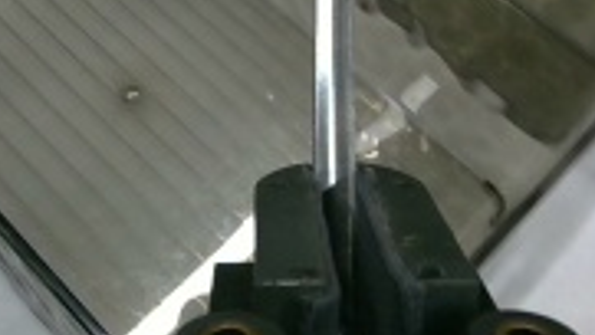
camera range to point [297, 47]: 0.29 m
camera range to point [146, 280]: 0.23 m
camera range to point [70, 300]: 0.15 m
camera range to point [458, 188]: 0.27 m
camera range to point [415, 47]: 0.26 m
